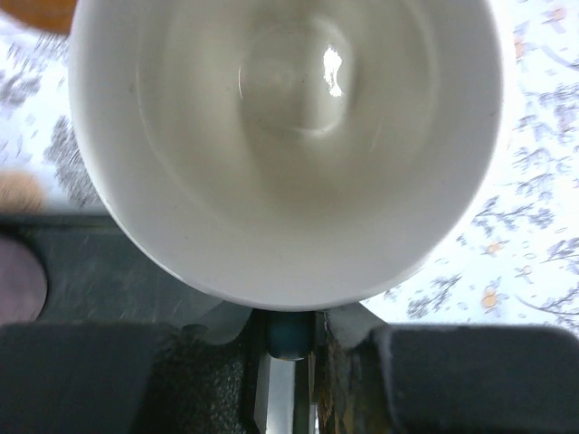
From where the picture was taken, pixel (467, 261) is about 29.4 centimeters away.
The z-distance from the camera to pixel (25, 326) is 3.4 centimeters.
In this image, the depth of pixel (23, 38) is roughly 23.4 centimeters.
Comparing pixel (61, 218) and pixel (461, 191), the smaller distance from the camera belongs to pixel (461, 191).
